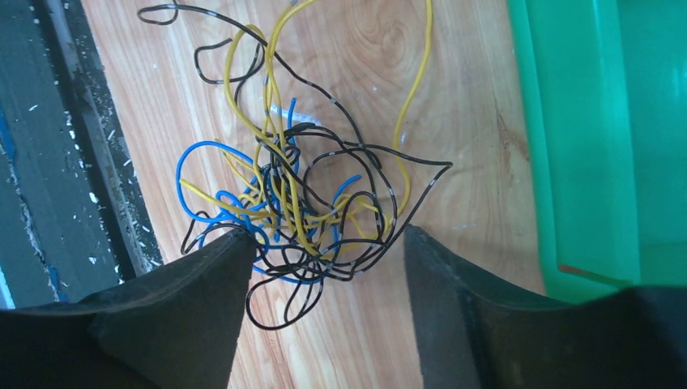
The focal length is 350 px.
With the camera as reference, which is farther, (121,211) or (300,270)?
(121,211)

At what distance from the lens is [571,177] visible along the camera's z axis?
10.1 cm

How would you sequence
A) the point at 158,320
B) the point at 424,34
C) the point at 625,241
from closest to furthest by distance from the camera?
1. the point at 158,320
2. the point at 625,241
3. the point at 424,34

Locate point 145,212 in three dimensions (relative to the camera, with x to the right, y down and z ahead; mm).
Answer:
(-125, 13, 222)

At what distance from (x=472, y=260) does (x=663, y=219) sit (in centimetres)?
6.7

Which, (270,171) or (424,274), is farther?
(270,171)

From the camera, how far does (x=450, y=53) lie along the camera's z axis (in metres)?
0.140

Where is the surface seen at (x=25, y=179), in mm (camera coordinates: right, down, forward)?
(-216, -9, 237)

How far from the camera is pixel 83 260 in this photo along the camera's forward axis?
234mm

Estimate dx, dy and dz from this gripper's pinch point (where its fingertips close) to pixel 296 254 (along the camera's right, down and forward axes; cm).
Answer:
(-1.6, 1.3, 2.4)

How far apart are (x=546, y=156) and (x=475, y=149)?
1.49 inches

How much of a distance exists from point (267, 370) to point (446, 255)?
14.9 centimetres

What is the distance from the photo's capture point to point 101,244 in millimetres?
227

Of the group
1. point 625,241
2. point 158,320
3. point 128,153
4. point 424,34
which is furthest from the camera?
point 128,153

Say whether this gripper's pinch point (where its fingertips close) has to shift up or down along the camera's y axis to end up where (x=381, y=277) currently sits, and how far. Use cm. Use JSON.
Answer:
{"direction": "down", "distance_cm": 2.3}

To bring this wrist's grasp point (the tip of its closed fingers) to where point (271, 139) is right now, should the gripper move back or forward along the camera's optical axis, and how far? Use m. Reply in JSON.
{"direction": "forward", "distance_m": 0.021}

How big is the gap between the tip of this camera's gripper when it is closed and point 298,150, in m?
0.044

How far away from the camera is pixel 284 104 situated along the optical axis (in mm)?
168

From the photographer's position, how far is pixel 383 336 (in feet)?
0.565

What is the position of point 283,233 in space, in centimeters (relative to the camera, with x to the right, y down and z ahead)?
(-2.7, 1.9, 16.4)

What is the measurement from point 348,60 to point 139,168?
5.55 inches

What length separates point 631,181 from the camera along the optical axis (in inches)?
3.56

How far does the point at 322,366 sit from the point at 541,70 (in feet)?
0.560

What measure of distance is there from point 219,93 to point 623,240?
0.176 m

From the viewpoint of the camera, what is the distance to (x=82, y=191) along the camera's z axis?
224 mm

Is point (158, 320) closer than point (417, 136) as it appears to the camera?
Yes

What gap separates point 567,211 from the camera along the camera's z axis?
10.4 cm
